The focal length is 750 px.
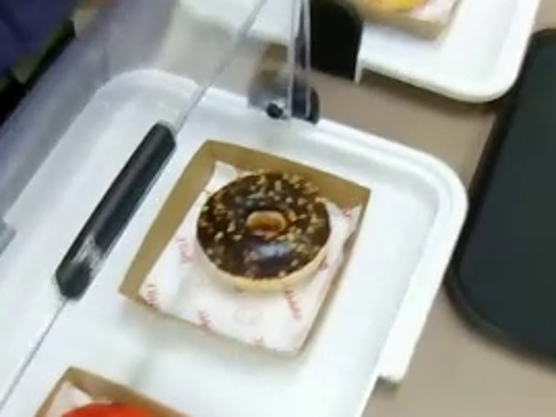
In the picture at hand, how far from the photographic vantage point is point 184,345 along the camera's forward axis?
493 millimetres

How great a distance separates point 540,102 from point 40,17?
455 millimetres

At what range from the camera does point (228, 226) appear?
0.51m

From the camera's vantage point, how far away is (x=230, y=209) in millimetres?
514

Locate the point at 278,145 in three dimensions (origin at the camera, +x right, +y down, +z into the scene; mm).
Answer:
(0, -49, 582)

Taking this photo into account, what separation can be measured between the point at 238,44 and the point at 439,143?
0.880 ft

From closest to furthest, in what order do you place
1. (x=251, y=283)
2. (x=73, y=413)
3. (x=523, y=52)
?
(x=73, y=413) < (x=251, y=283) < (x=523, y=52)

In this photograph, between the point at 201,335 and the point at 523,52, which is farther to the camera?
the point at 523,52

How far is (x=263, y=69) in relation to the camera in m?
0.60

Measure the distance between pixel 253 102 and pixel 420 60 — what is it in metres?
0.17

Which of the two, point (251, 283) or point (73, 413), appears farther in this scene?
point (251, 283)

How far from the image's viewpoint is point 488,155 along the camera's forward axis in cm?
58.5

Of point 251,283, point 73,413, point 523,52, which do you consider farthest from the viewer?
point 523,52

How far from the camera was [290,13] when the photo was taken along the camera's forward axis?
0.47 meters

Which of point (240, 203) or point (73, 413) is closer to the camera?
point (73, 413)

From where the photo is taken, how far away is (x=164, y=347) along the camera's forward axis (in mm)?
493

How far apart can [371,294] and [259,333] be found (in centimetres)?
8.3

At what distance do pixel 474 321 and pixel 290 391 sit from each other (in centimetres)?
13.8

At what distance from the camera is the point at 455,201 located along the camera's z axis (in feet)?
1.76

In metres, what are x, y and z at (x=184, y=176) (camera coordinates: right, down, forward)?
(-0.066, -0.024, 0.538)

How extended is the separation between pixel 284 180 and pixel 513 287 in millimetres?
182

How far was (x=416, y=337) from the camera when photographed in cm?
47.3

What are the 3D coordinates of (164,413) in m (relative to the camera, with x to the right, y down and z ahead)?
(-0.069, 0.123, 0.437)
